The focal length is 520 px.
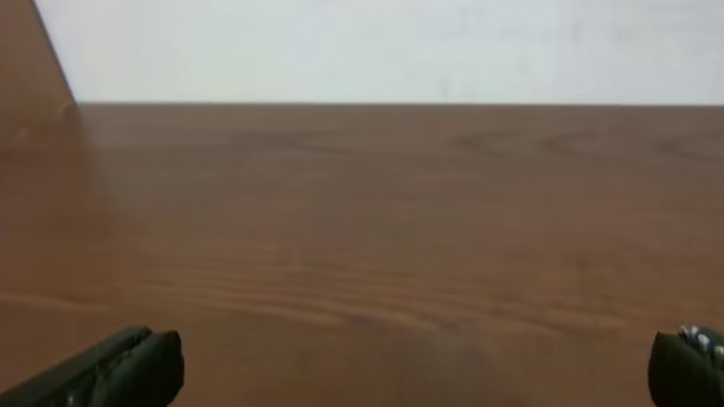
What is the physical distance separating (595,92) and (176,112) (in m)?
0.51

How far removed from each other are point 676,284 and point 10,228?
0.54 metres

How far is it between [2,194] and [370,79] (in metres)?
0.39

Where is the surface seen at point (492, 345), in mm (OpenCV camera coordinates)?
(79, 85, 311)

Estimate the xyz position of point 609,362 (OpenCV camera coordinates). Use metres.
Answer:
(0.142, 0.092, 0.289)

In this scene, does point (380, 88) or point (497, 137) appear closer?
point (497, 137)

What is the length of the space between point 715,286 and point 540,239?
0.12m

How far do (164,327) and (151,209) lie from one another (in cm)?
15.7

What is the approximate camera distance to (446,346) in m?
0.32

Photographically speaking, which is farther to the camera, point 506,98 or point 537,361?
point 506,98

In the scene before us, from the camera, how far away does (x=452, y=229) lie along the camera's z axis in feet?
1.34

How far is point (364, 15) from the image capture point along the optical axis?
584mm

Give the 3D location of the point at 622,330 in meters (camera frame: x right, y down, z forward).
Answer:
(0.159, 0.078, 0.306)

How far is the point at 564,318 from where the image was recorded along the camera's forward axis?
12.64 inches

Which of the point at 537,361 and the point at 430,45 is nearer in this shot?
the point at 537,361

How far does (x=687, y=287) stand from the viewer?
1.073ft

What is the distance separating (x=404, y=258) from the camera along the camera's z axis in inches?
15.28

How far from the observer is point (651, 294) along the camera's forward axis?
326 mm

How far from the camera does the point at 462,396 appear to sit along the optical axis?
286 mm

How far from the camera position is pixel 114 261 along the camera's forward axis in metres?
0.43

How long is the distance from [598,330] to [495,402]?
0.273 ft

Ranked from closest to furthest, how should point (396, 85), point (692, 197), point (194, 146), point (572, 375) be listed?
point (572, 375), point (692, 197), point (194, 146), point (396, 85)

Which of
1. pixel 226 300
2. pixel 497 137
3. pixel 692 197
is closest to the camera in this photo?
pixel 226 300
